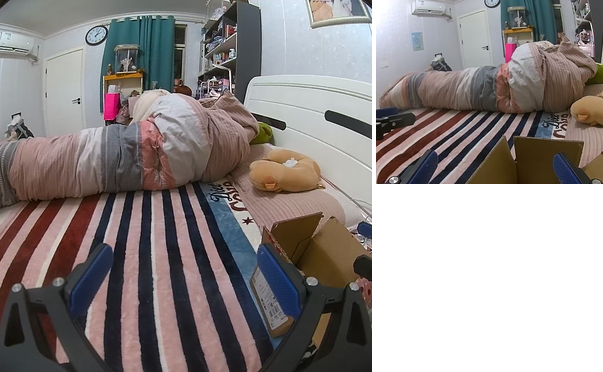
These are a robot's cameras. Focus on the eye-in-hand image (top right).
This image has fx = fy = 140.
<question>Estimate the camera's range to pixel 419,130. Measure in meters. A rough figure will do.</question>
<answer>0.64 m</answer>
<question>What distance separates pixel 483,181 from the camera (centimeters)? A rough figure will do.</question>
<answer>18 cm</answer>
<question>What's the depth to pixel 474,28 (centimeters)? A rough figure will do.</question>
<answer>326 cm</answer>
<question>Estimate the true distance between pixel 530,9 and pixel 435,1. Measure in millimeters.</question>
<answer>2155 mm</answer>
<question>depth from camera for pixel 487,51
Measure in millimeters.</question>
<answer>3319 mm</answer>
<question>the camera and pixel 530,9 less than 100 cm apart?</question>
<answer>no</answer>
